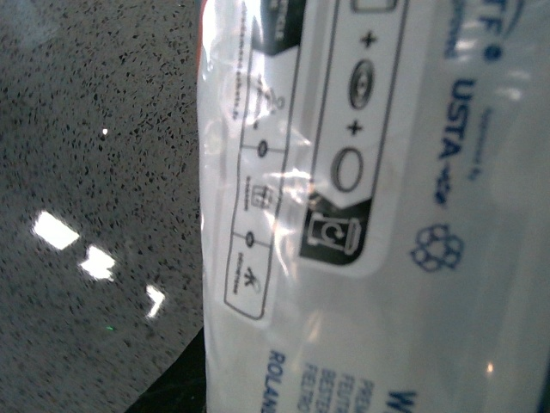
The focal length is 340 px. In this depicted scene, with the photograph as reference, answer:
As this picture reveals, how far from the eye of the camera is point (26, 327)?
0.180 metres

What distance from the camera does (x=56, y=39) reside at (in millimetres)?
177

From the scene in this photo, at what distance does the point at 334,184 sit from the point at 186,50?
137 millimetres

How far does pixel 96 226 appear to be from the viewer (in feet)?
0.558

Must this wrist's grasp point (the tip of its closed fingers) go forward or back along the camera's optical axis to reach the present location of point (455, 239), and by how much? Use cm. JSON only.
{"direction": "back", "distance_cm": 5.1}

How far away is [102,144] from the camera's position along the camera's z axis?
0.556ft

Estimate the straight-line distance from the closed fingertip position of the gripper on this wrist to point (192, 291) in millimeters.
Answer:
76

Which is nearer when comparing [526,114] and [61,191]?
[526,114]

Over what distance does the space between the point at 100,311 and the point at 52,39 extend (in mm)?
144

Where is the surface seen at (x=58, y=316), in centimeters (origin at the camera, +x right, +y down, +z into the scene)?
(-11.2, 5.4, 17.5)

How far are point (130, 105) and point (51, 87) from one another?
0.049 m

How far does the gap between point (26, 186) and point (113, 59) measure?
0.269 feet

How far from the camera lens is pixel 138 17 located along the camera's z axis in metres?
0.166

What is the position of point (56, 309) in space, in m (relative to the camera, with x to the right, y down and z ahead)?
(-0.113, 0.051, 0.175)

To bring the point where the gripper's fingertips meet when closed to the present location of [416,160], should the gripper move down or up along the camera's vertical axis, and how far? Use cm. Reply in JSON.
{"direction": "up", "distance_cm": 3.0}

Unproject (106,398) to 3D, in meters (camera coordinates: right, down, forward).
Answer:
(-0.084, 0.093, 0.167)

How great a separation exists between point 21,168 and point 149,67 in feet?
0.297

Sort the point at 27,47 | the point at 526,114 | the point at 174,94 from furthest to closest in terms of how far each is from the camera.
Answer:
the point at 27,47 → the point at 174,94 → the point at 526,114

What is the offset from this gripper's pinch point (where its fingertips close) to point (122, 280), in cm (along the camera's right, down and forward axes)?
(-8.3, 1.2, 6.6)

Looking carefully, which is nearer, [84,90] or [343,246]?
[343,246]

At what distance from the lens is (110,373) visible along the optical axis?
167 mm

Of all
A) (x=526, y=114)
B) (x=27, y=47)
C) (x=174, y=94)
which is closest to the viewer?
(x=526, y=114)

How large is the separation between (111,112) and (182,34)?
51mm

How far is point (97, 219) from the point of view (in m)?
0.170

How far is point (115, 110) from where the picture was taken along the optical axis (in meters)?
0.168

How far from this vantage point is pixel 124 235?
6.55 inches
